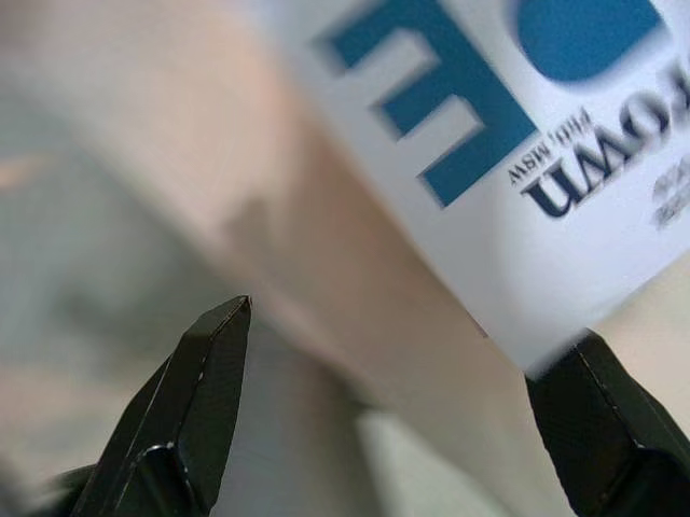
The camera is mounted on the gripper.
Question: What's the as-the-crow-flies distance from point <203, 366> to the leaflet at <518, 140> in inches?
Answer: 2.6 inches

Question: Report the depth value at the leaflet at <518, 140>. Answer in inches.
Answer: 2.6 inches

Question: Depth of point <617, 204> from the viewer in inches?
Answer: 2.8 inches

Question: Report the depth value at point <649, 196>. Answer in inches.
Answer: 2.8 inches

